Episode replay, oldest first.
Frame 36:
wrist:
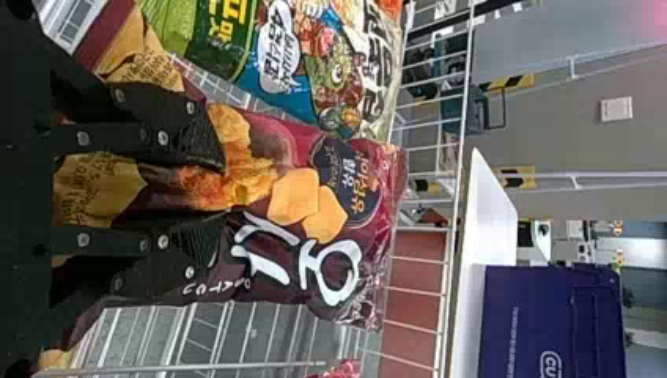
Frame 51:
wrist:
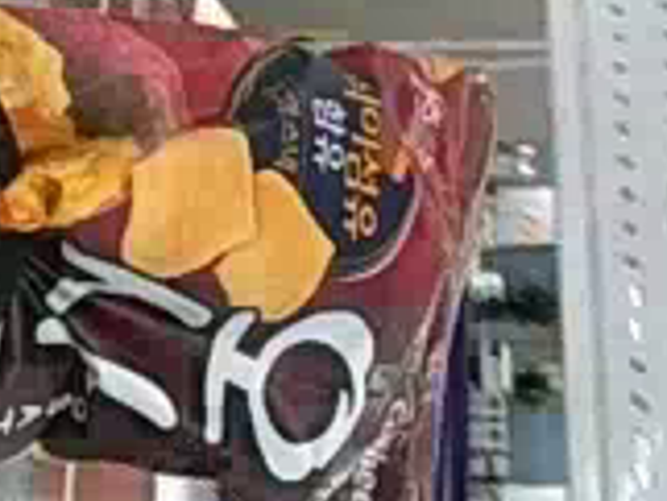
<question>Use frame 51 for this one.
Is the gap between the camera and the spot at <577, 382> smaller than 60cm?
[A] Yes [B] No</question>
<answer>[A] Yes</answer>
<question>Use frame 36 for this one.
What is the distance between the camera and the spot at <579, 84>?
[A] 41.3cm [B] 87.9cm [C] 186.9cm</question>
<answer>[C] 186.9cm</answer>
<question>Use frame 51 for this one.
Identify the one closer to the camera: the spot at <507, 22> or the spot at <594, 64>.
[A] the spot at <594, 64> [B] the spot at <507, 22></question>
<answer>[A] the spot at <594, 64></answer>
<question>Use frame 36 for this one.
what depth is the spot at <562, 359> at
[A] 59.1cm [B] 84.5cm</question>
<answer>[B] 84.5cm</answer>
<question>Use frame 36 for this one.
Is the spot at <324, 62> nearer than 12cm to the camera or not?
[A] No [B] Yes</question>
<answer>[A] No</answer>
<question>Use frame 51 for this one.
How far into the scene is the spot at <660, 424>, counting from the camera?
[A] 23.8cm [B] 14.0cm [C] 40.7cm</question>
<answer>[C] 40.7cm</answer>
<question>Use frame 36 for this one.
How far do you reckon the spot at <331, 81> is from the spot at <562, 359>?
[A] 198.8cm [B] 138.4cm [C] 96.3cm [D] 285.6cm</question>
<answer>[C] 96.3cm</answer>
